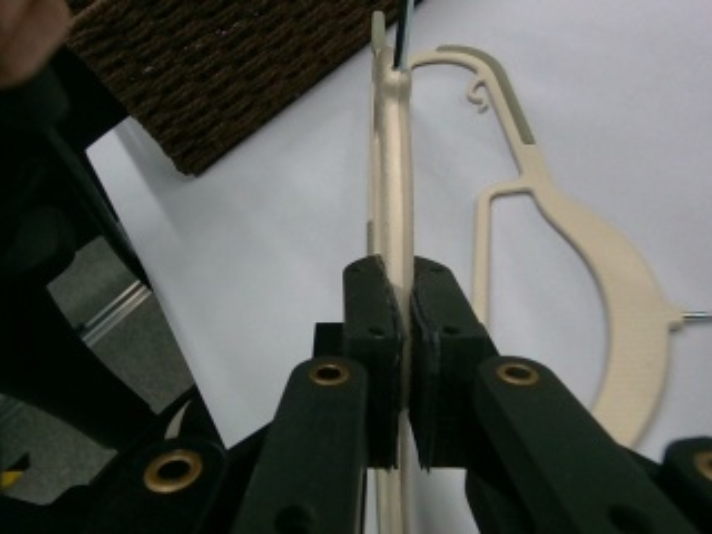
Q1. distance camera the spot at (167, 312)
Report lengths in inches. Number only.
A1. 11.4

Q2. distance from camera to the spot at (130, 132)? Report lengths in inches. Number only.
A2. 17.8

Q3. Is the spot at (579, 392) or the spot at (472, 194) the nearer one?
A3. spot at (579, 392)

